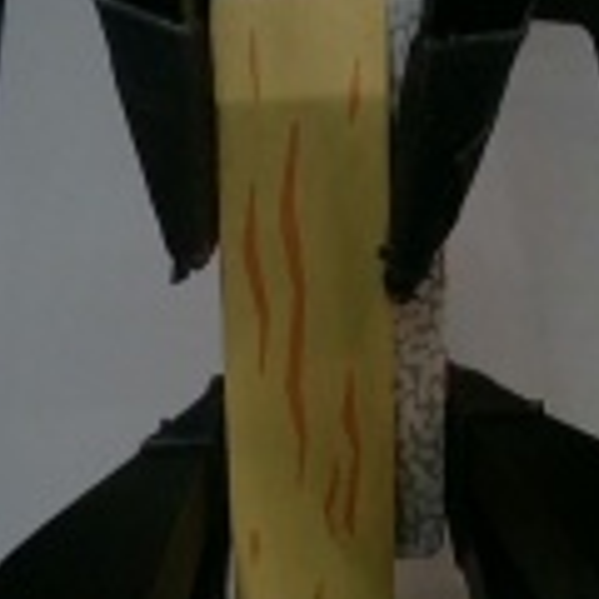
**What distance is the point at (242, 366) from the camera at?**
about 4.5 in

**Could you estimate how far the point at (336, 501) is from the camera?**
about 4.6 in

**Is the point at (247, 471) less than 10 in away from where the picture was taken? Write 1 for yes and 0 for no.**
1

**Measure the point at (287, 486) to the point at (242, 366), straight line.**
about 0.6 in

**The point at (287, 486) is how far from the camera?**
about 4.6 in

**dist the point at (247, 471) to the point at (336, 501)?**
about 0.5 in

